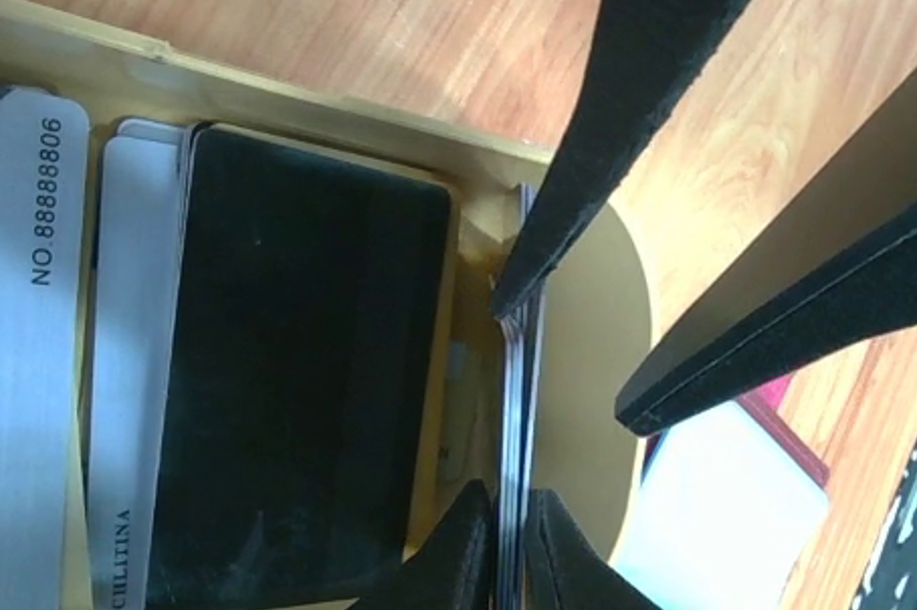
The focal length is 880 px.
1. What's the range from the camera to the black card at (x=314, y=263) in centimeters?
about 15.7 cm
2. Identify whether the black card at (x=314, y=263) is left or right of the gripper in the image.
left
